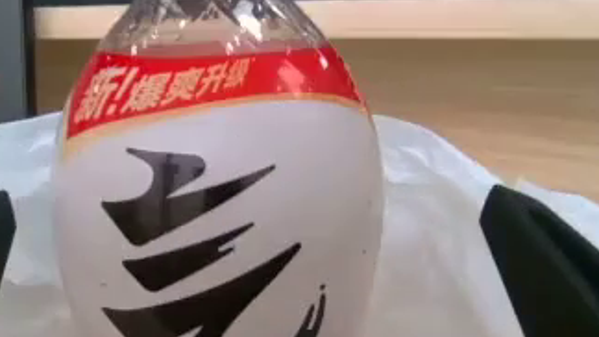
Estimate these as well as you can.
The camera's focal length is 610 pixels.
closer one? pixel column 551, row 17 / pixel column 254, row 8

pixel column 254, row 8

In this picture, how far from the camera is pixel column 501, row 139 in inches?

16.3

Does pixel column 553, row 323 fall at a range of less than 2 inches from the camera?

No

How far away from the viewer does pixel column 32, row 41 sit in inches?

13.7

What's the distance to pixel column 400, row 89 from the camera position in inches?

16.4

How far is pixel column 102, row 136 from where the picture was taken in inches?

3.7

